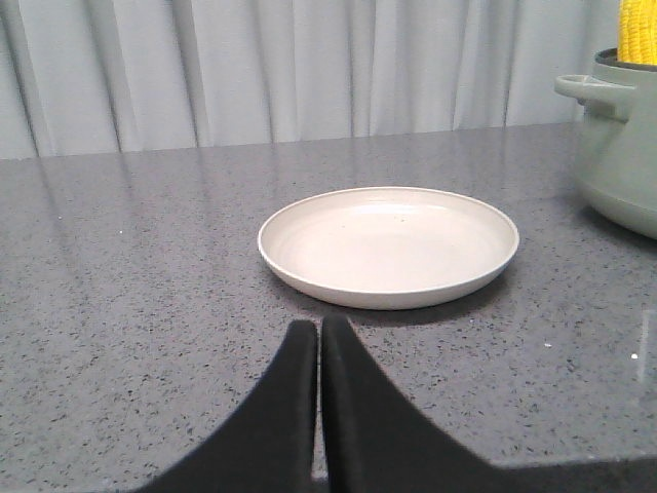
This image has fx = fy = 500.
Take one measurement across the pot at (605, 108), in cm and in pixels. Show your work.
Real size ≈ 14.6 cm
Opposite edges: (605, 50), (605, 216)
Apparent size = 216 - 50 = 166 px
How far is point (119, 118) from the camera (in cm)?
80.6
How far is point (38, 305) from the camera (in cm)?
37.9
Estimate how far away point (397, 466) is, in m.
0.06
